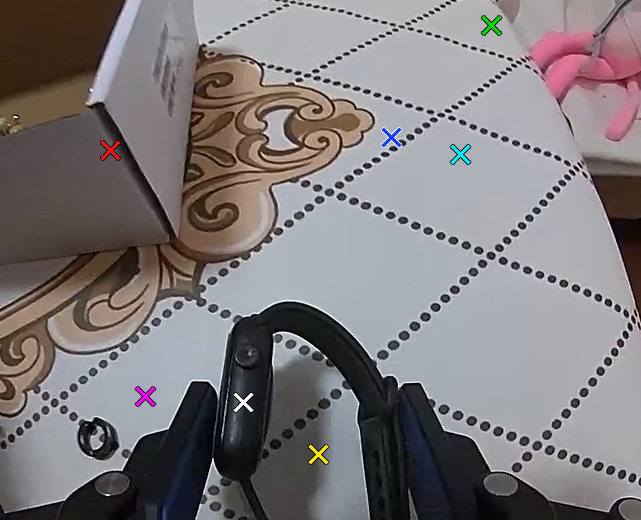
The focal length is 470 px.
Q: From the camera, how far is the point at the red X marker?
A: Approximately 116mm.
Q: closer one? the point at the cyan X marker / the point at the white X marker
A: The point at the white X marker is closest.
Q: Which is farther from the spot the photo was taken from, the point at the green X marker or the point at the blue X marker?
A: I think the point at the green X marker.
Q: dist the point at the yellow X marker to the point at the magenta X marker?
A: 58mm or so.
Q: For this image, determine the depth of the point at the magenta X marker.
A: I'd say 139mm.
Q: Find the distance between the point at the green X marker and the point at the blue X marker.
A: roughly 107mm
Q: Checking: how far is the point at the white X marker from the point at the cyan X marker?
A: Roughly 132mm in a straight line.
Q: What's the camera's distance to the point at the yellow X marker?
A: It's 130mm away.
